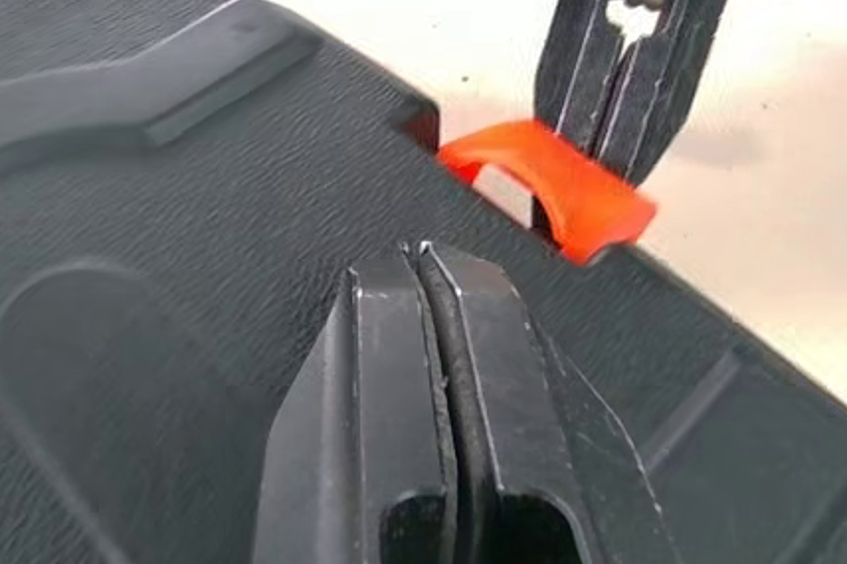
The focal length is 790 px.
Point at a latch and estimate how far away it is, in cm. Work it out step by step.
Position in the image: (535, 173)
Endpoints: (480, 130), (626, 242)
Size in pixels = √((626 − 480)² + (242 − 130)²) = 184 px
True size ≈ 3.1 cm
Distance = focal length × true size ÷ size in pixels = 790 × 3.1 ÷ 184 = 13.3 cm
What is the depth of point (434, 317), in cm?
7.5
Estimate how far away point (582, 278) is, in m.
0.118
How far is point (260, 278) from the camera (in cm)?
11.1
